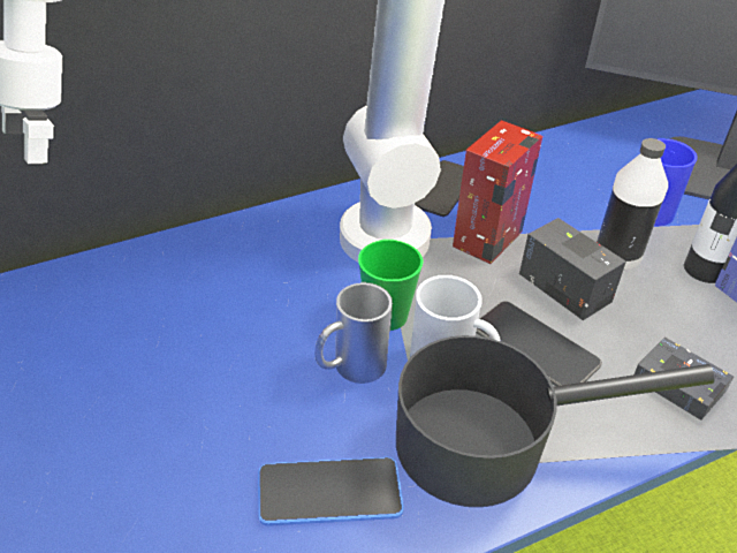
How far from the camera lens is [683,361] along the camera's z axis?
1005 millimetres

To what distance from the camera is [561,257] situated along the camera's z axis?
107.3cm

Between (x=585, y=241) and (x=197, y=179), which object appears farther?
(x=197, y=179)

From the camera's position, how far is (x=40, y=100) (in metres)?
0.863

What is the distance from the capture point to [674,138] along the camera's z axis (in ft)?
4.686

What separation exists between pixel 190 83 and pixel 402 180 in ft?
1.087

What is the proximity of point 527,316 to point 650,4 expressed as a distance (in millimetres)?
535

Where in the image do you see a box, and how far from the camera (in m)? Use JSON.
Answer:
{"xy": [571, 267], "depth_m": 1.065}

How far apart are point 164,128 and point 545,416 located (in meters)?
0.658

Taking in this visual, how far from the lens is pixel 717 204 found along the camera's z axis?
1087 millimetres

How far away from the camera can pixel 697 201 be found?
1.308 metres

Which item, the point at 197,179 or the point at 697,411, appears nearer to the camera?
the point at 697,411

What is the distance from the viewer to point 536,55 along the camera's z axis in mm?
1375

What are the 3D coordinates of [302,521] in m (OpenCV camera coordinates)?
(-0.070, 0.260, 0.839)

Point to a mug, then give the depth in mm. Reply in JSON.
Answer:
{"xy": [358, 335], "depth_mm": 936}

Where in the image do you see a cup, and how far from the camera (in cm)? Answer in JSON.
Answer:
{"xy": [393, 266], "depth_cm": 106.6}

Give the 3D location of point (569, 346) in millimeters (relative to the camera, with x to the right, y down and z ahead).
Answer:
(260, 90, 1043)

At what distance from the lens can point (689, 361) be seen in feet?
3.298

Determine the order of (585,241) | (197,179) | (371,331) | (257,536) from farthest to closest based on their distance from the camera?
(197,179) > (585,241) > (371,331) > (257,536)

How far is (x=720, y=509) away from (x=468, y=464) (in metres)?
1.438
